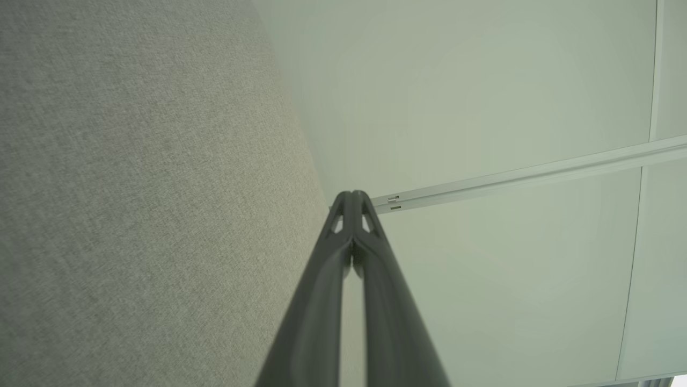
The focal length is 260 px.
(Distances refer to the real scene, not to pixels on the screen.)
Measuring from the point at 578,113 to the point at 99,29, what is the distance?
0.975m

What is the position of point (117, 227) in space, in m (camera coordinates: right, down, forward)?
(-0.135, 0.025, 0.153)

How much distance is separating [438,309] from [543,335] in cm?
41.8

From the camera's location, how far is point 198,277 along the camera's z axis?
19.8cm

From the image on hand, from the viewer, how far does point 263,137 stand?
1.077 ft

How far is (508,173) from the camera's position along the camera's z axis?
0.798m

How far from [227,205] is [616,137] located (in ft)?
3.294

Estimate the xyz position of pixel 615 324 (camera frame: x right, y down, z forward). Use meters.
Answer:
(1.015, 0.519, 0.916)

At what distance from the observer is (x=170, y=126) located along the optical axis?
199mm

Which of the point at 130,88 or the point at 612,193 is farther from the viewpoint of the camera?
the point at 612,193

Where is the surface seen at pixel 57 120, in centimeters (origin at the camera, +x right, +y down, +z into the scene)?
(-15.3, -3.5, 13.3)

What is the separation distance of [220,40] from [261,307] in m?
0.290

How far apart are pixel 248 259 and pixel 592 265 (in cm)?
113.1

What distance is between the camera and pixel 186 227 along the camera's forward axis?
19.6 cm

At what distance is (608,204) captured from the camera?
0.779m

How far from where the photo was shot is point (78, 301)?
130mm

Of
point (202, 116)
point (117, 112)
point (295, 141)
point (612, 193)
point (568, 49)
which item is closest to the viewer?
point (117, 112)

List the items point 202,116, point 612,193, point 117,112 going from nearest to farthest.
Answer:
point 117,112 → point 202,116 → point 612,193

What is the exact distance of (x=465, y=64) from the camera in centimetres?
69.7

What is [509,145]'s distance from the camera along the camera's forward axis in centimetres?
75.7

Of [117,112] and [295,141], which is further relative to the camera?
[295,141]

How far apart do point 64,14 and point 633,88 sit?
1063 mm

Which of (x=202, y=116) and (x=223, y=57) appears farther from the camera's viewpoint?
(x=223, y=57)
